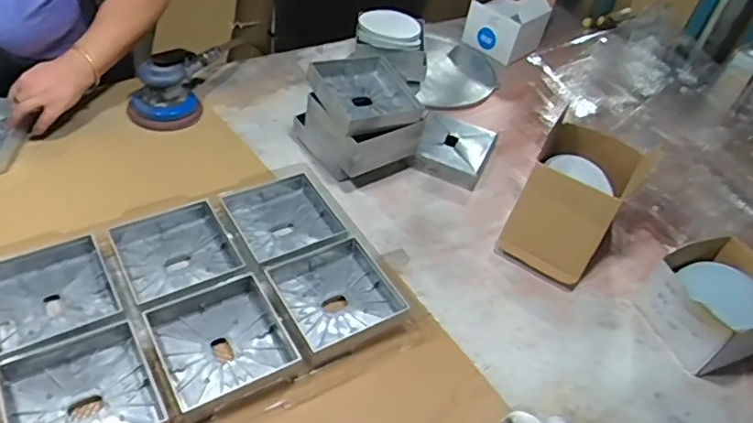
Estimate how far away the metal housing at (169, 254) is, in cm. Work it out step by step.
Opposite edges: (122, 271), (225, 230)
Actual span ~ 14.2 cm
Apparent span = sqrt((225 - 122)**2 + (271 - 230)**2) = 111 px
Focal length ~ 590 px
Depth = focal length * actual span / apparent span = 590 * 14.2 / 111 = 75.5 cm
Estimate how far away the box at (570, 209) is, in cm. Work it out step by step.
Opposite edges: (610, 136), (540, 275)
Actual span ~ 23.5 cm
Apparent span = sqrt((610 - 540)**2 + (275 - 136)**2) = 156 px
Depth = focal length * actual span / apparent span = 590 * 23.5 / 156 = 88.9 cm
